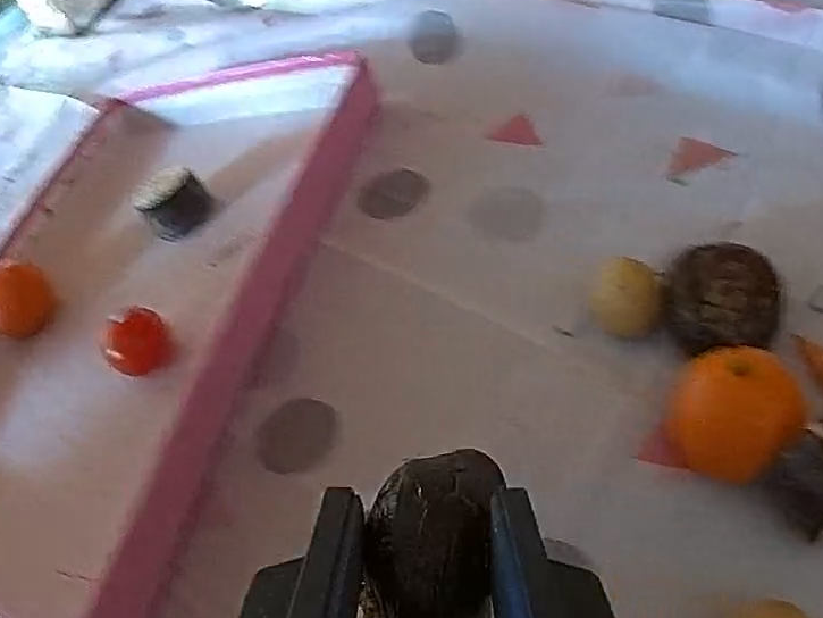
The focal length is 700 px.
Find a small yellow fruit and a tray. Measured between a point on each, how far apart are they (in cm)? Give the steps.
Small yellow fruit: pixel (623, 300), depth ≈ 22.7 cm
Tray: pixel (31, 474), depth ≈ 26.5 cm
Difference in the image plane ≈ 24.8 cm
Depth difference = 26.5 - 22.7 = 3.8 cm
Distance = √(difference in the image plane² + depth difference²) = √(24.8² + 3.8²) = 25.1 cm
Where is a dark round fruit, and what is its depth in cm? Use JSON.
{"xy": [724, 294], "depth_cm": 21.3}
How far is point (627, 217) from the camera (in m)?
0.270
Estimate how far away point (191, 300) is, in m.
0.300
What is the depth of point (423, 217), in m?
0.296
